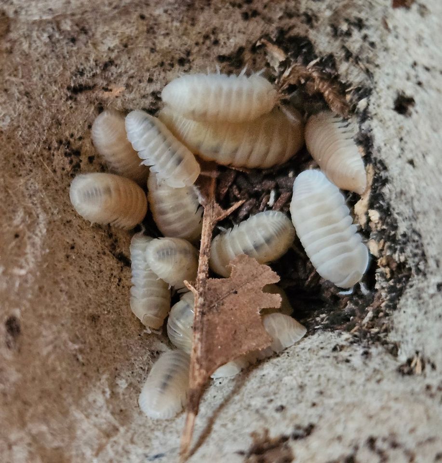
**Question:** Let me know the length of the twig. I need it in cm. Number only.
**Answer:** 3

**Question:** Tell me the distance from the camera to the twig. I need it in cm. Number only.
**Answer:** 6

